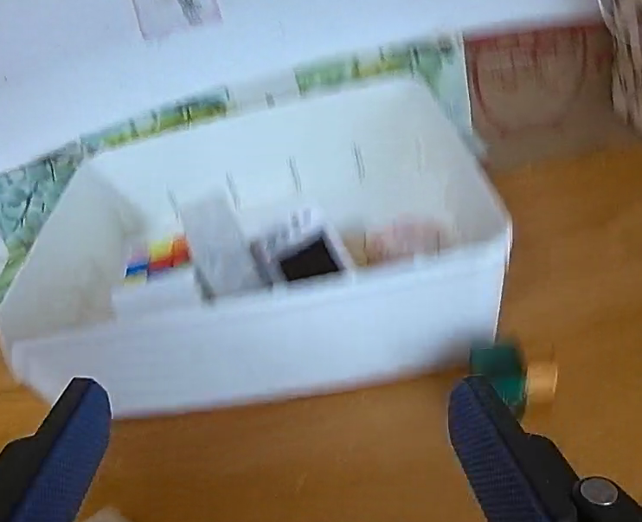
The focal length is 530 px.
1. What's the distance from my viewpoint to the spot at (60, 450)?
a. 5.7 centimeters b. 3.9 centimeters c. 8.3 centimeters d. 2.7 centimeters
c. 8.3 centimeters
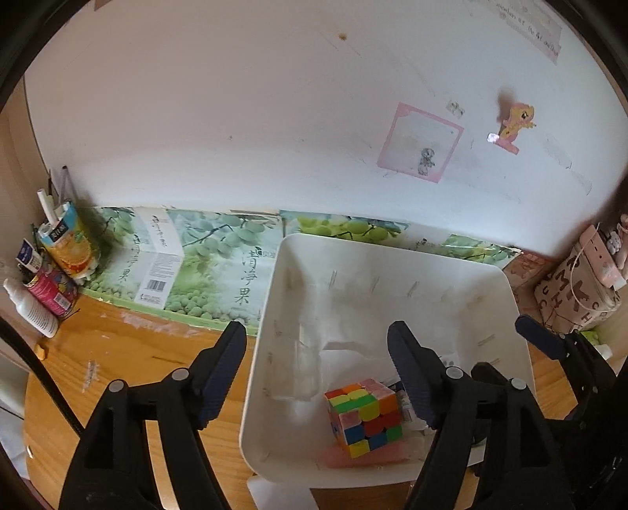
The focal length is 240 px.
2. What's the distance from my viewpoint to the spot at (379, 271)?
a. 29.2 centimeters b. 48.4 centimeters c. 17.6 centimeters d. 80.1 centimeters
a. 29.2 centimeters
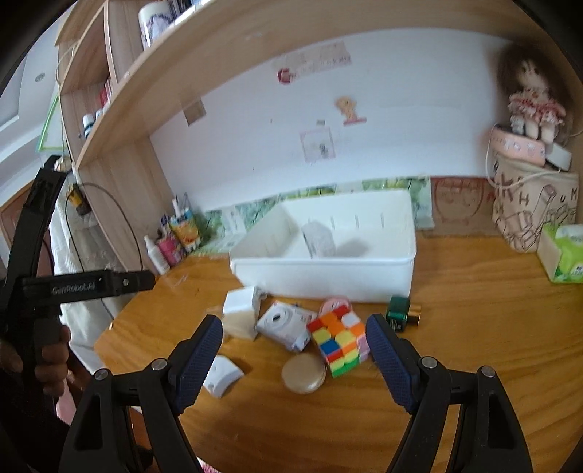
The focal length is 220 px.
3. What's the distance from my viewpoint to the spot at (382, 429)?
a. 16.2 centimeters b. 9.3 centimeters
a. 16.2 centimeters
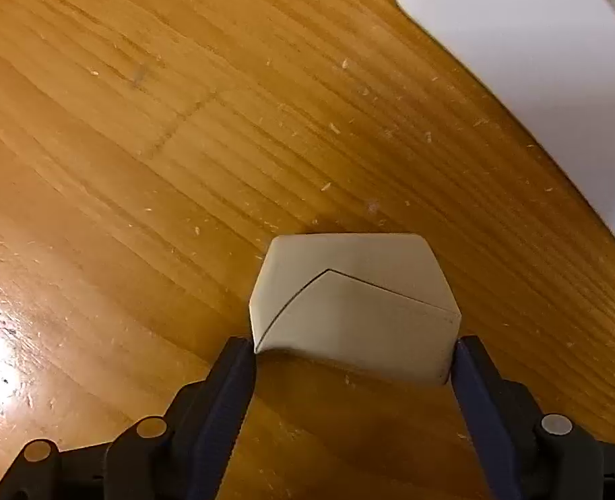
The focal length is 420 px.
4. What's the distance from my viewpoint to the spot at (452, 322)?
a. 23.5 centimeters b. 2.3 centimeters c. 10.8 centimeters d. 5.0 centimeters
c. 10.8 centimeters
